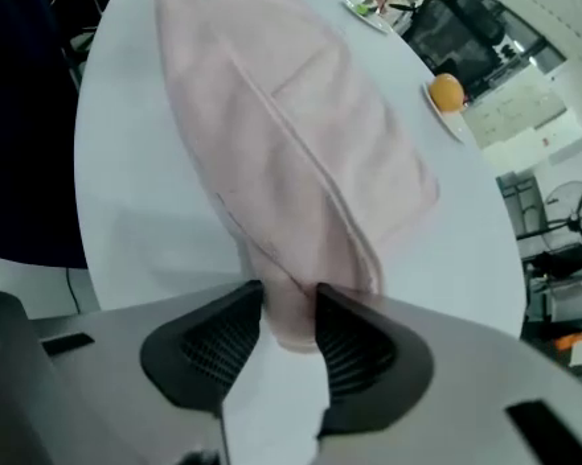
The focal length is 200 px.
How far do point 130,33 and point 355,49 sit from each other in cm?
31.2

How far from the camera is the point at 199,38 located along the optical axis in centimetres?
12.3

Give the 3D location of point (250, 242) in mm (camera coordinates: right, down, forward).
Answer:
(-25, 6, 122)

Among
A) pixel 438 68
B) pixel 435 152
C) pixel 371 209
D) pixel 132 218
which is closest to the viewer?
pixel 132 218

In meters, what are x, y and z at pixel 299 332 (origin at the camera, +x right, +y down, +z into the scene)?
(0.005, 0.064, 0.124)

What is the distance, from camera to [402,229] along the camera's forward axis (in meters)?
0.18

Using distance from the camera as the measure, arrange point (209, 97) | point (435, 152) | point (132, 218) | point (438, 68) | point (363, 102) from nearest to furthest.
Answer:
point (132, 218), point (209, 97), point (363, 102), point (435, 152), point (438, 68)

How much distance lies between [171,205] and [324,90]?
0.18 m

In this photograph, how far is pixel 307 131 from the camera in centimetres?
14.8

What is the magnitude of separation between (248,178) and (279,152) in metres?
0.03

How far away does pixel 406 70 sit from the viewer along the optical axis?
282mm

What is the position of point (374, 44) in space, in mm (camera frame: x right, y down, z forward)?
(170, -355, 260)

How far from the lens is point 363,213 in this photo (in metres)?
0.15

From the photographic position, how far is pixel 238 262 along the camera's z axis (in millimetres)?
121

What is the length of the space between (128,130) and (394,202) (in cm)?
22.8

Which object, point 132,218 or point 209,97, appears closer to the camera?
point 132,218

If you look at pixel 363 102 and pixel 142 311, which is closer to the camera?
pixel 142 311

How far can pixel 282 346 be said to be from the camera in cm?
11.7

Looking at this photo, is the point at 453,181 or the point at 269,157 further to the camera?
the point at 453,181

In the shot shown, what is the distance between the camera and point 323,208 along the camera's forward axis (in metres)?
0.13

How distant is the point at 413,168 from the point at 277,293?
0.20 m

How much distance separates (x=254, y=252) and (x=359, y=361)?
0.255 ft

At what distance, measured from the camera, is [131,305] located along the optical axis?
3.68 inches
